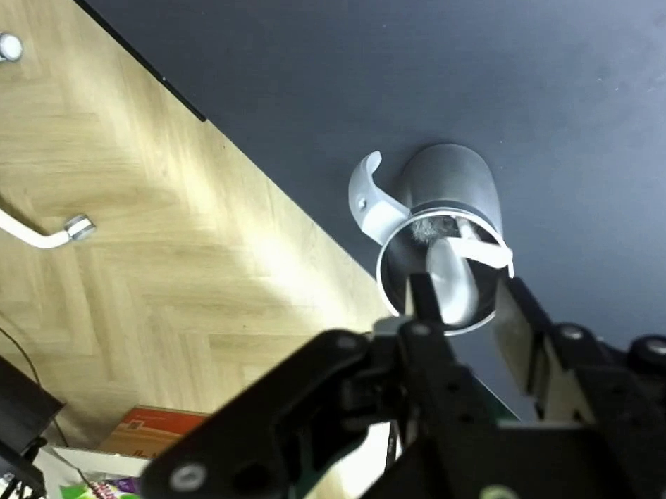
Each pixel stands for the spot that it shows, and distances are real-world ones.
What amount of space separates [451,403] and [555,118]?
46.2 centimetres

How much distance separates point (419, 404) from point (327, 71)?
0.468m

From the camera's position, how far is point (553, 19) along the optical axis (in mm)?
454

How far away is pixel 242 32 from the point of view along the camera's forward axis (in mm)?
520

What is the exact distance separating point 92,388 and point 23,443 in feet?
0.763

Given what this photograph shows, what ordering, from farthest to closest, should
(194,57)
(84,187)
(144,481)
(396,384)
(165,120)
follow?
1. (84,187)
2. (165,120)
3. (194,57)
4. (396,384)
5. (144,481)

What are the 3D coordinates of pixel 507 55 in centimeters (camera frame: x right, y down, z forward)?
(16.3, -18.1, 47.3)

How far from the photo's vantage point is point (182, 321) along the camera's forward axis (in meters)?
1.569

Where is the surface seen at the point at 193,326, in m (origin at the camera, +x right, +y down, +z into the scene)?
(-0.411, 0.230, 1.569)

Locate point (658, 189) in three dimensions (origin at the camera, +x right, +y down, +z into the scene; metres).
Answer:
(0.319, -0.059, 0.484)

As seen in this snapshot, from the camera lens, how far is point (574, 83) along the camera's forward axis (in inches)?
18.42

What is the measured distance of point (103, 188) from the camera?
146.9 cm

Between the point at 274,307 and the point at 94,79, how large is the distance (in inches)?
29.44

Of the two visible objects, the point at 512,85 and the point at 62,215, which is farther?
the point at 62,215

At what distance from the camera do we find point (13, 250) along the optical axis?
5.275 feet

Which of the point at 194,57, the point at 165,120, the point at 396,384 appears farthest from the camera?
the point at 165,120

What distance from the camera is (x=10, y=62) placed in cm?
139.9

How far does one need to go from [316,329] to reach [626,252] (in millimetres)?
1057

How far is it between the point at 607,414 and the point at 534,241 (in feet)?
1.556

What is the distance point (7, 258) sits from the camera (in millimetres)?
1622

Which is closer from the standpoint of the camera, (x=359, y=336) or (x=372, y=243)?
(x=359, y=336)

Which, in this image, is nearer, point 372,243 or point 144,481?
point 144,481

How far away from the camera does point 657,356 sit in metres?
0.111
